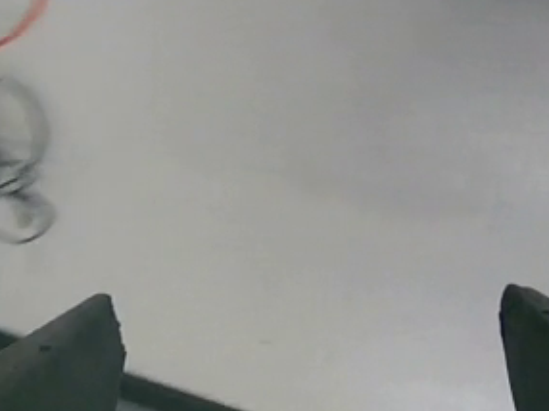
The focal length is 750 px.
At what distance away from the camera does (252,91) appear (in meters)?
0.268

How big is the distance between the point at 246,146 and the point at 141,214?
0.200 feet

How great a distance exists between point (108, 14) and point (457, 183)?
141 mm

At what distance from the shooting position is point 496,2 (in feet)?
0.733

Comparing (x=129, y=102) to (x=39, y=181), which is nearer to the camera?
(x=129, y=102)

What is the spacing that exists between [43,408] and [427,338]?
0.197 m

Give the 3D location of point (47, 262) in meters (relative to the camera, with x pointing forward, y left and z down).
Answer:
(0.344, 0.102, 0.026)

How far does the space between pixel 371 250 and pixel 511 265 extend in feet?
0.166

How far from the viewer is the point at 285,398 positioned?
32.2 cm

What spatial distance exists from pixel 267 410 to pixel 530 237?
144 mm

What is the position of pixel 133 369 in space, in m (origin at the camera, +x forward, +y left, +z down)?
(0.351, 0.065, 0.076)

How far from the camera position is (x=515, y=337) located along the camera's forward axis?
14.0 cm

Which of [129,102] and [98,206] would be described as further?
[98,206]

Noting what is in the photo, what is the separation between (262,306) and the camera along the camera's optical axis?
1.003ft

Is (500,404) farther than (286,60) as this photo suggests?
Yes

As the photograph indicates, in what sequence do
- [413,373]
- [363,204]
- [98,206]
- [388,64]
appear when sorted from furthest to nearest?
[98,206]
[413,373]
[363,204]
[388,64]

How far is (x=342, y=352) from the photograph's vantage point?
0.299 metres

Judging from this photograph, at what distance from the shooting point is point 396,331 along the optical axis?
0.935ft

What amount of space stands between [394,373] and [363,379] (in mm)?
14

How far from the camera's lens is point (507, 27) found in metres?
0.225

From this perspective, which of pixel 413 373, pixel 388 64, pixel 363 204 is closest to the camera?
pixel 388 64

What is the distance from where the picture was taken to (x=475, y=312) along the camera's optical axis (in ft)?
0.880

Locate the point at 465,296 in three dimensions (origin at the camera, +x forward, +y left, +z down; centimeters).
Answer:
(26.8, -6.9, 3.3)
